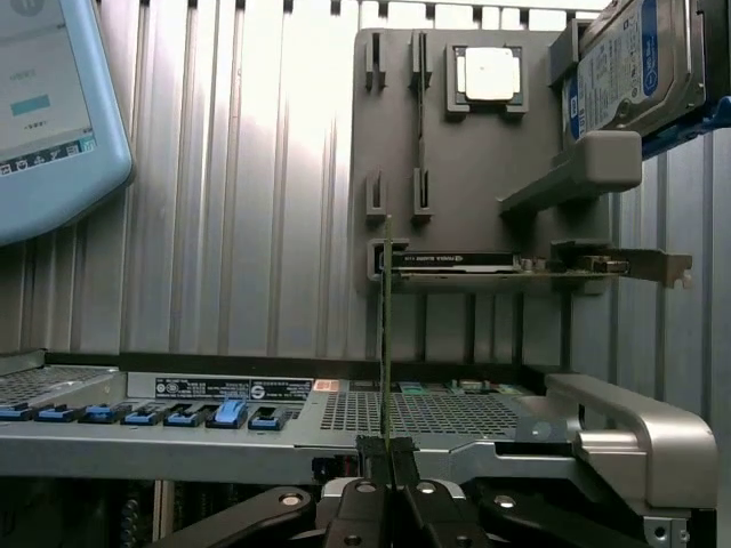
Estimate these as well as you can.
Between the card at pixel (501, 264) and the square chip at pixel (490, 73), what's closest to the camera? card
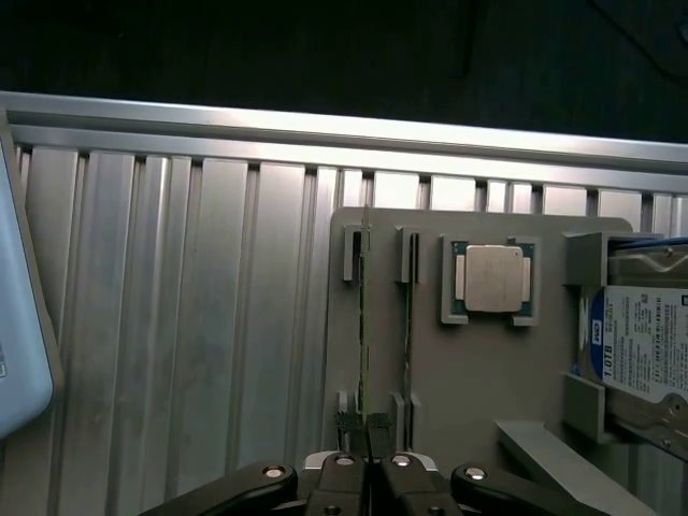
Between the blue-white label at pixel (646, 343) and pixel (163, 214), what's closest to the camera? blue-white label at pixel (646, 343)
